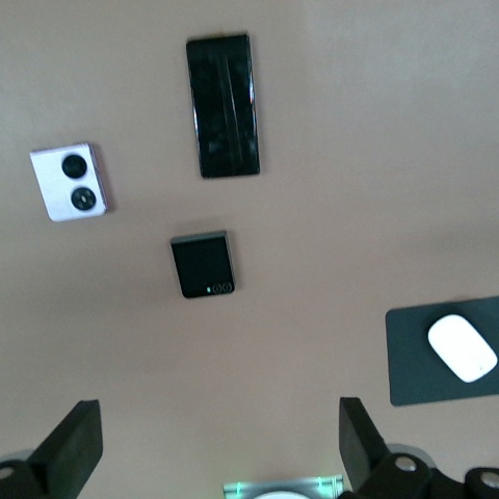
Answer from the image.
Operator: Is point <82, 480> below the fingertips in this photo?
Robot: yes
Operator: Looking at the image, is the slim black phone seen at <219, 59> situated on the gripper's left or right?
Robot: left
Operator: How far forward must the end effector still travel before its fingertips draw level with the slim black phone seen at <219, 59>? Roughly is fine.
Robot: 30 centimetres
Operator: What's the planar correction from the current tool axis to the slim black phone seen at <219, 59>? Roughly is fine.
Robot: 2 centimetres to the left / 25 centimetres up
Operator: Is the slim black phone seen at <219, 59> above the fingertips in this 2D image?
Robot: yes
